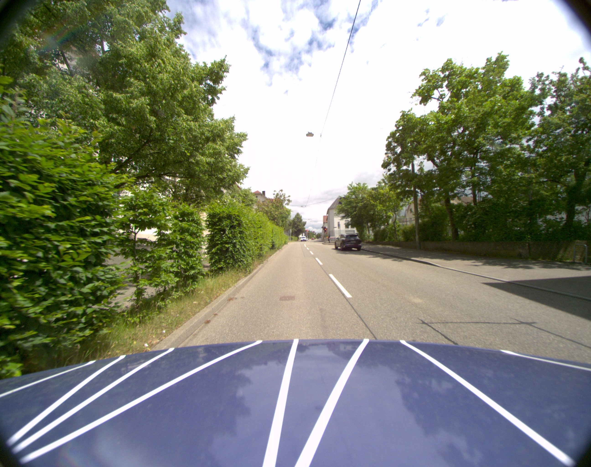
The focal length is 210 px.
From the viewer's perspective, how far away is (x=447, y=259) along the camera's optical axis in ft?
35.4

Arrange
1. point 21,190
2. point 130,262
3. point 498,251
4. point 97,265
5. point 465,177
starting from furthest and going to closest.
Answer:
point 465,177 > point 498,251 > point 130,262 > point 97,265 > point 21,190

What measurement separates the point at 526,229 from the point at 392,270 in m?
7.33

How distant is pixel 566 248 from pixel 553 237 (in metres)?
0.62

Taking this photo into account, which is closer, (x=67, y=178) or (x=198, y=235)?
(x=67, y=178)

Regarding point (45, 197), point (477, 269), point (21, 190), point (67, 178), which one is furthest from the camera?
point (477, 269)

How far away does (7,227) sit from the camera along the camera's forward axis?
4.76ft

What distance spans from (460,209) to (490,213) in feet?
9.02

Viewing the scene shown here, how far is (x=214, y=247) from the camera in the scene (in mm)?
6772

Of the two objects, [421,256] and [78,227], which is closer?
[78,227]

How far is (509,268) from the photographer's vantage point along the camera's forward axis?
27.0 ft

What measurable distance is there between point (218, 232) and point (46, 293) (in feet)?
16.3

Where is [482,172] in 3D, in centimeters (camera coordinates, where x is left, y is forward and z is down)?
(-987, 1102, -334)

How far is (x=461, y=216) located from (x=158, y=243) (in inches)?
629

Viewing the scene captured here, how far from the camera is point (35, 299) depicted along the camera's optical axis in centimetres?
170

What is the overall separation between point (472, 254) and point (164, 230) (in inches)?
602

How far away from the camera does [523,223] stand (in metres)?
10.4

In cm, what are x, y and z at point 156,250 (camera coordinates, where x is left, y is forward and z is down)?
(265, 394, 28)

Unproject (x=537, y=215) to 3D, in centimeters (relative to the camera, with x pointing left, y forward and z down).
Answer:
(-1160, 997, -97)

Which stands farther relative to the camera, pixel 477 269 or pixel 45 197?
pixel 477 269

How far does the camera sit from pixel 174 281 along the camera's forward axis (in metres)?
4.35

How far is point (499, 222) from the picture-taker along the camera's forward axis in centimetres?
1103

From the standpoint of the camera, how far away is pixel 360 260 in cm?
1246
